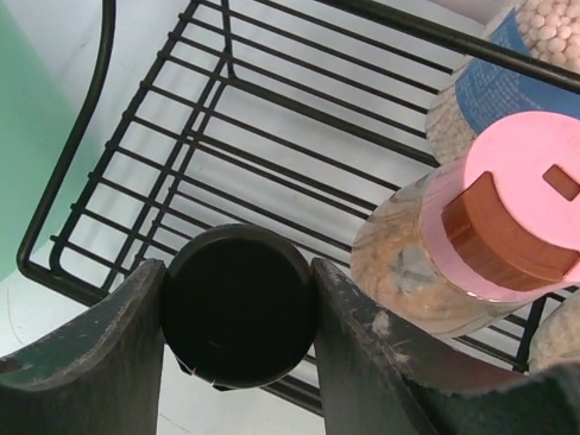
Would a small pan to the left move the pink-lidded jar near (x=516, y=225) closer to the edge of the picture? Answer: yes
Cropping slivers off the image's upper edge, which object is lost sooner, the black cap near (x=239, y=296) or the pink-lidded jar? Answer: the pink-lidded jar
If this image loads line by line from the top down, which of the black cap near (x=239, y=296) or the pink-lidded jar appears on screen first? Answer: the pink-lidded jar
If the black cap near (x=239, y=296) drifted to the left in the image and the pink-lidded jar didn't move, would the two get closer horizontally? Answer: no
